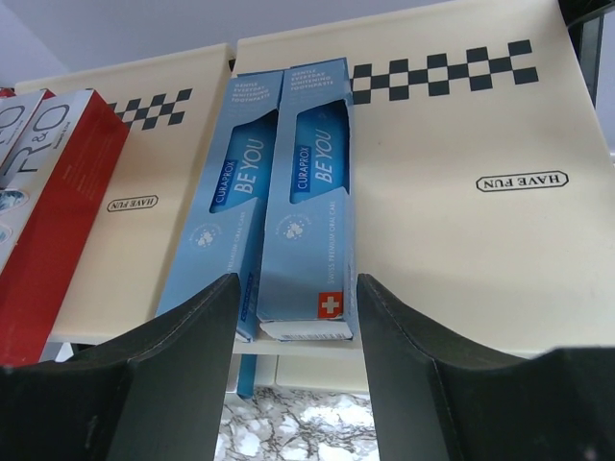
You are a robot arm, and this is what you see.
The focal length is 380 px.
Is the red carton at [56, 172] on the left or right of the gripper as seen in the photo?
left
Is the light blue carton at [221, 240] left or right of the robot hand?
left
Question for the scene: gripper goes 2.3 in ahead in its facing direction — is the red carton at [56, 172] still beyond it? True or false?
true
After going 3.4 in forward, am I still short of the beige board at [169, 95]? True or false?
true
Going 0.57 in along the direction the fingers point: short of the light blue carton at [221, 240] still? True or false?
true
